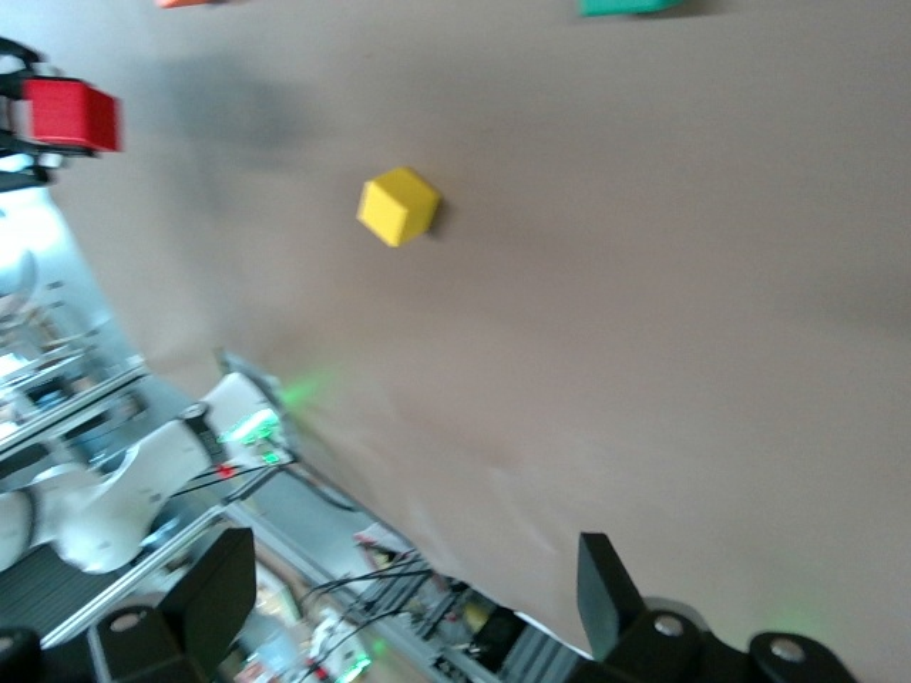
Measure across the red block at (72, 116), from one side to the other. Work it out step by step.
True span: about 5.1 cm
Edge pixels: (72, 80), (72, 144)
Span in the image = 144 - 80 = 64 px
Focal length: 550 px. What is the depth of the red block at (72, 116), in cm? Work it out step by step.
Depth = focal length * true span / span in the image = 550 * 5.1 / 64 = 43.8 cm
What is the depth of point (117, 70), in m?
0.77
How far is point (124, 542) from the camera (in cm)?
80.1
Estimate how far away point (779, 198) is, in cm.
35.4
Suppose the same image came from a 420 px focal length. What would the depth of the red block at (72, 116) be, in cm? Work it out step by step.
Depth = focal length * true span / span in the image = 420 * 5.1 / 64 = 33.5 cm
